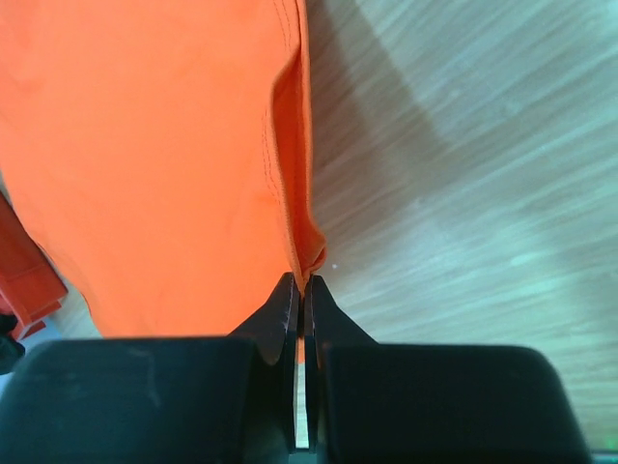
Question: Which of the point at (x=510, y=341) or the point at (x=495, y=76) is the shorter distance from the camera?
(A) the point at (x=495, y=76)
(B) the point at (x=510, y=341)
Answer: (A) the point at (x=495, y=76)

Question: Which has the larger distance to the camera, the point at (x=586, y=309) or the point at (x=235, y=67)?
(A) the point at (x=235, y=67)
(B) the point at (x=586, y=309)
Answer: (A) the point at (x=235, y=67)

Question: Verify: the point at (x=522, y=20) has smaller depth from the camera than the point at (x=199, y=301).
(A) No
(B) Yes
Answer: (B) Yes

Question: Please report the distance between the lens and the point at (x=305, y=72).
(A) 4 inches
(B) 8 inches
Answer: (B) 8 inches

